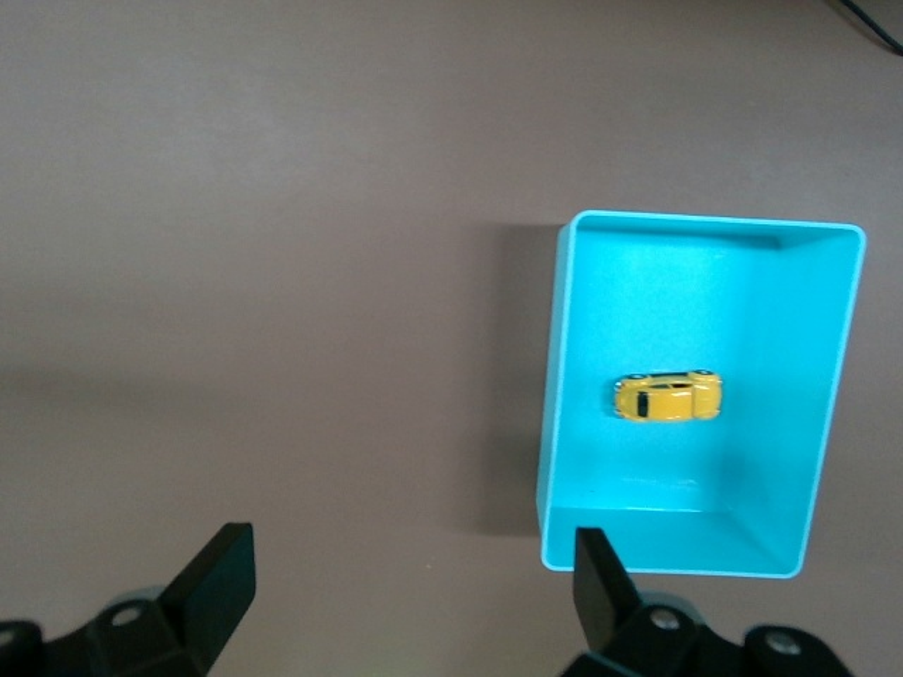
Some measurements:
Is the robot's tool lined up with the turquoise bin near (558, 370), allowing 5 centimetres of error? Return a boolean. False
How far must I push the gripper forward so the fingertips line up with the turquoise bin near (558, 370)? Roughly 299 millimetres
